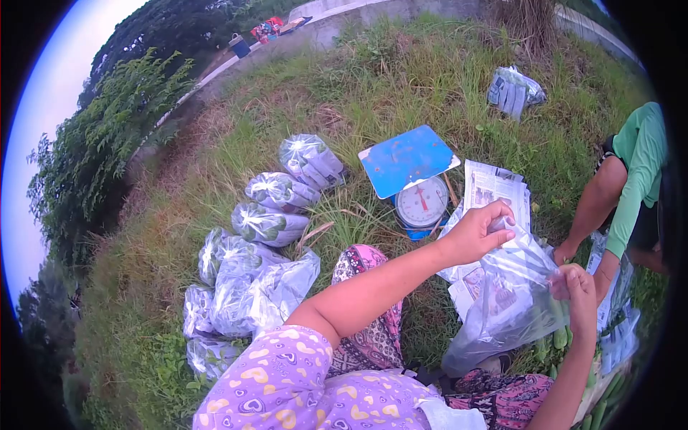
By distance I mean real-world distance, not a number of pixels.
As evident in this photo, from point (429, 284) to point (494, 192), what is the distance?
17.26 inches

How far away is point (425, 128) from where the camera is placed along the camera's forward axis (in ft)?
2.464

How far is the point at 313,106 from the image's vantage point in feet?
5.166

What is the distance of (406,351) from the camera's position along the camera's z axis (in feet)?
1.820

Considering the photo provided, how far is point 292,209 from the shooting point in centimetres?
102.0

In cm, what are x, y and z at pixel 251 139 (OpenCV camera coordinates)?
(-65.0, -55.8, 144.1)

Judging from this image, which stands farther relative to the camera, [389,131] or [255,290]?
[389,131]

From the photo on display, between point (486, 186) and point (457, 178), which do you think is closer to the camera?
point (486, 186)

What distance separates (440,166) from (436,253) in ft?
1.516

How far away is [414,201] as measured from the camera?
0.784m

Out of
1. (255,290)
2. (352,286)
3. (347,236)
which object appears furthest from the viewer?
(347,236)

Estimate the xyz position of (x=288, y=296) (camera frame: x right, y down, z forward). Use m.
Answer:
(-0.177, 0.275, 0.701)

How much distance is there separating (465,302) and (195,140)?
2.845 m

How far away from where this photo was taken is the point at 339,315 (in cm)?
30.2

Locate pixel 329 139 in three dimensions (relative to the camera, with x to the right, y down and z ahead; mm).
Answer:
(-68, -449, 1239)

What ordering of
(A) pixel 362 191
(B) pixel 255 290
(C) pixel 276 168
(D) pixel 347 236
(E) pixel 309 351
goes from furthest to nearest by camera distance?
(C) pixel 276 168, (A) pixel 362 191, (D) pixel 347 236, (B) pixel 255 290, (E) pixel 309 351

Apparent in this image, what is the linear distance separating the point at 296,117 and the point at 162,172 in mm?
1965

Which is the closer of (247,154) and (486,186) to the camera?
(486,186)

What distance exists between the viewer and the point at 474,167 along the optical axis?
720mm

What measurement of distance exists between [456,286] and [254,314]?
2.294 ft

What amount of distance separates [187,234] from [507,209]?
1460 mm

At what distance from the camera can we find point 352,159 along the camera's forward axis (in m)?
0.956

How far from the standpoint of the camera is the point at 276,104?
5.761 feet
